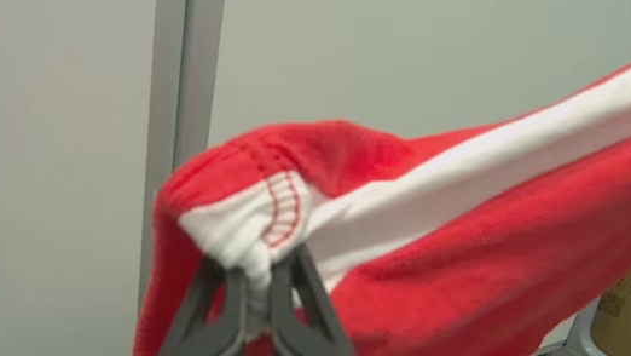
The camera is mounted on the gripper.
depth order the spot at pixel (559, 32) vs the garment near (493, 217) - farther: spot at pixel (559, 32)
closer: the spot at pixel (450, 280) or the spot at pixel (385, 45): spot at pixel (450, 280)
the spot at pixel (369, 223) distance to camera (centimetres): 13
